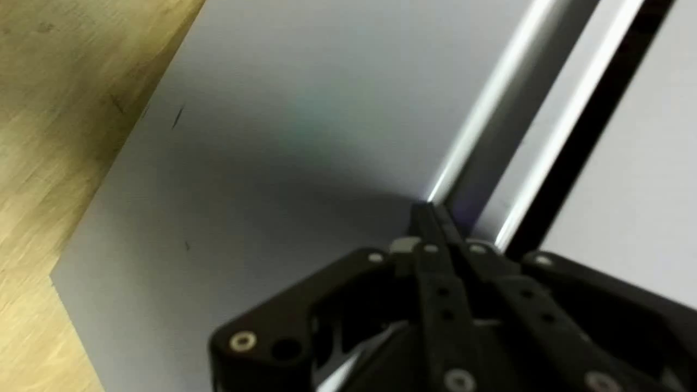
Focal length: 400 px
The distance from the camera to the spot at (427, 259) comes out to 12.1 centimeters.
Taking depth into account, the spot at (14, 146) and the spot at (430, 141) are 38.3 centimeters apart.
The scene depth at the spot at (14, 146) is 36.0 centimeters.
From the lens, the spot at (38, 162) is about 37.8 centimeters away.
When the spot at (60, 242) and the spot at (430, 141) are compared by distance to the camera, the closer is the spot at (430, 141).
